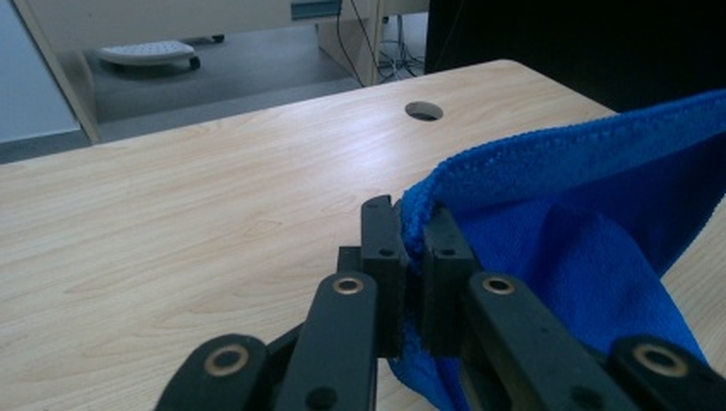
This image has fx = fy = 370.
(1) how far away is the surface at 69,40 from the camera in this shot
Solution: about 44.1 inches
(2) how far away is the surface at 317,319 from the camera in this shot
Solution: about 2.4 inches
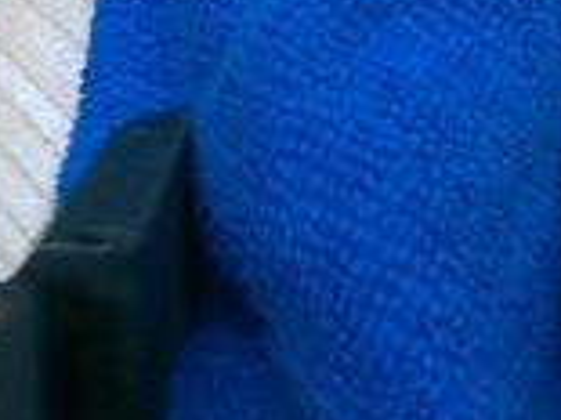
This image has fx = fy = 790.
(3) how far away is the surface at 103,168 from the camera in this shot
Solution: about 3.3 inches
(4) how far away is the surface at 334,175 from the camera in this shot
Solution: about 3.2 inches
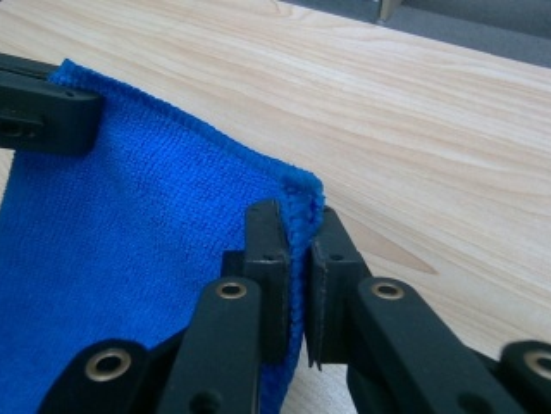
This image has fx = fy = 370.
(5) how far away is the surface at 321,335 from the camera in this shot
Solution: about 3.2 inches
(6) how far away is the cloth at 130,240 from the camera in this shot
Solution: about 5.6 inches
